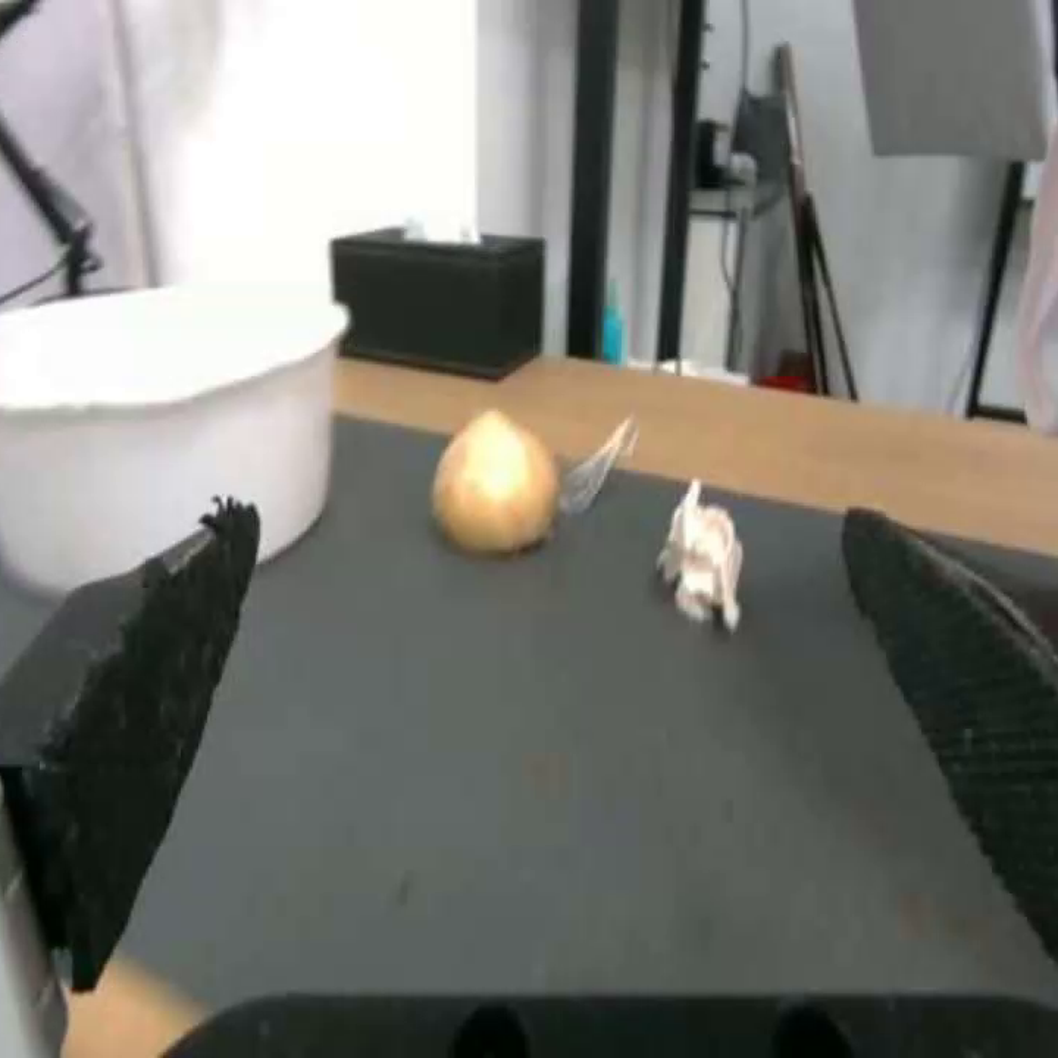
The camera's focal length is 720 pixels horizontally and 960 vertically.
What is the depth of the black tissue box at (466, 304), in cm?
81.3
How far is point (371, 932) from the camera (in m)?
0.23
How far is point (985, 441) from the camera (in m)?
0.58
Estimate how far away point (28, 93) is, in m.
1.05
